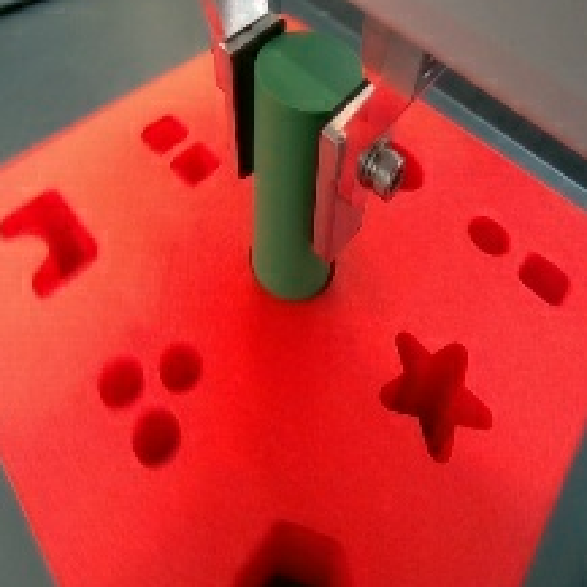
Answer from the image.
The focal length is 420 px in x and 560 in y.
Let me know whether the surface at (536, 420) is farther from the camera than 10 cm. yes
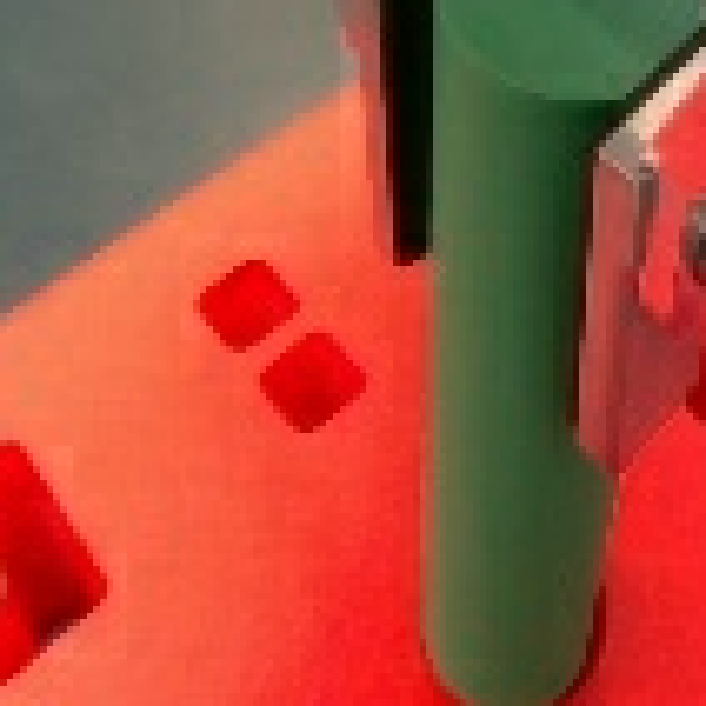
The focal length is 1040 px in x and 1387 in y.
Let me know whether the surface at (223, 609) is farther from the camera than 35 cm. no
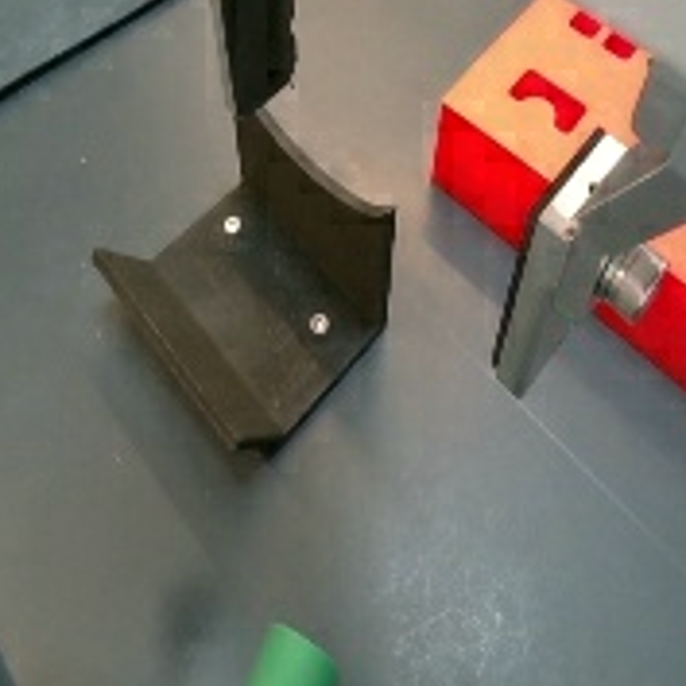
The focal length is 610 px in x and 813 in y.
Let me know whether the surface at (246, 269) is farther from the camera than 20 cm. yes
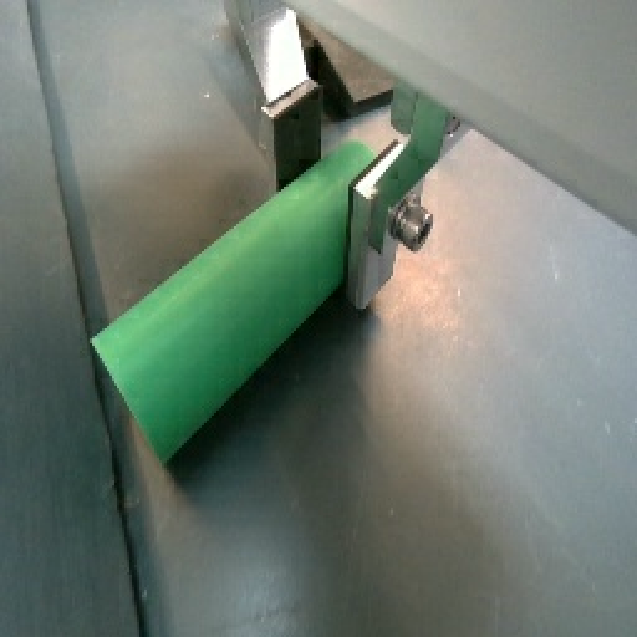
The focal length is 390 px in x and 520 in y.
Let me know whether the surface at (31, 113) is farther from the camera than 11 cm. yes
